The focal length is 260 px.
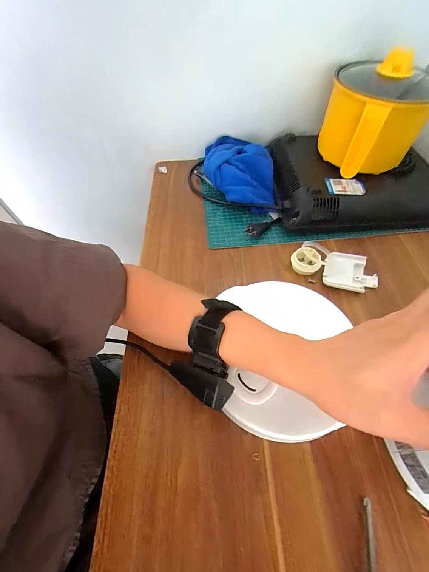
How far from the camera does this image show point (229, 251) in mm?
456

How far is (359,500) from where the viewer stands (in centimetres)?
26.8

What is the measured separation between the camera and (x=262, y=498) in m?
0.268

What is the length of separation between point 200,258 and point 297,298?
169mm

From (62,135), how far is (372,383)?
630 millimetres

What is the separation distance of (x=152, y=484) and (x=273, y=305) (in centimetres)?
25.9

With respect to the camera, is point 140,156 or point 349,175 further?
point 140,156

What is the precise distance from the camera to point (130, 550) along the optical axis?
247mm

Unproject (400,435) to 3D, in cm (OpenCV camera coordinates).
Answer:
(11.8, 9.4, 16.7)

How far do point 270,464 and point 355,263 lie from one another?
1.048ft

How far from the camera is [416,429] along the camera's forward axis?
163mm

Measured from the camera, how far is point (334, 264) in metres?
0.432

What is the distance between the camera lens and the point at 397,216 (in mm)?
463

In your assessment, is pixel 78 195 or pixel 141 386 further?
pixel 78 195

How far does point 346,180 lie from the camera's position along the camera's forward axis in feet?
1.574

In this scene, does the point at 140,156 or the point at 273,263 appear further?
the point at 140,156

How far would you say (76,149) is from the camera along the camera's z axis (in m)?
0.543

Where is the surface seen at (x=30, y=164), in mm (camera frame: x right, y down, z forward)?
(-424, -279, 609)

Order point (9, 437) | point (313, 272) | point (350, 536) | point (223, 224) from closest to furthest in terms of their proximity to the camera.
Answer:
point (9, 437)
point (350, 536)
point (313, 272)
point (223, 224)

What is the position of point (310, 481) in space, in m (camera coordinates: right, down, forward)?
(0.101, 0.205, 0.278)

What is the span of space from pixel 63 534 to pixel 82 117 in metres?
0.551

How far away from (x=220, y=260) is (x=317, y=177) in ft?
0.901

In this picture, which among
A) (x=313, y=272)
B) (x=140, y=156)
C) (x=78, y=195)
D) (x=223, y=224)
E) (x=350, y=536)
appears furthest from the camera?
(x=78, y=195)
